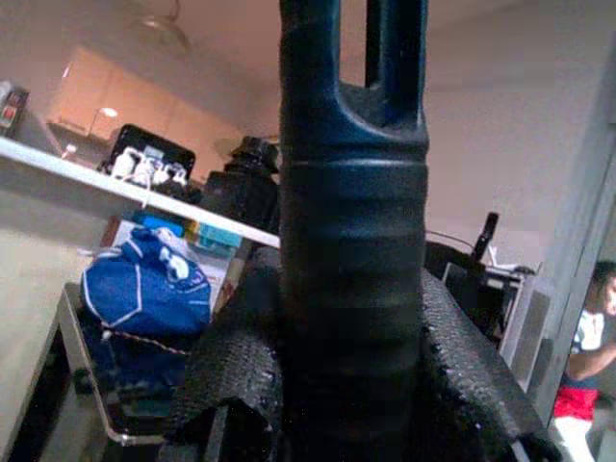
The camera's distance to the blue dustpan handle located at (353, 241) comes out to 6 cm.
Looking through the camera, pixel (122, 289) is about 90 cm away.
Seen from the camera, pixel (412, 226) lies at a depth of 6 cm.
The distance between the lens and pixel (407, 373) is 6 cm.
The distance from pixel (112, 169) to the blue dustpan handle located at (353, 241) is 147 cm.
